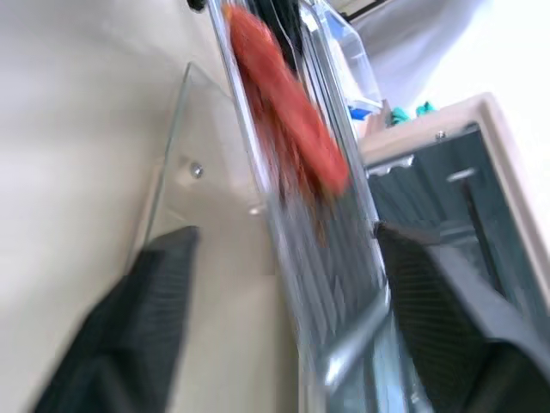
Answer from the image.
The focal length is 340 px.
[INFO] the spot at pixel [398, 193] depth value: 328 millimetres
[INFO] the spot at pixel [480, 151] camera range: 246 millimetres
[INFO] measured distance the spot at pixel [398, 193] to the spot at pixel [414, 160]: 53 millimetres
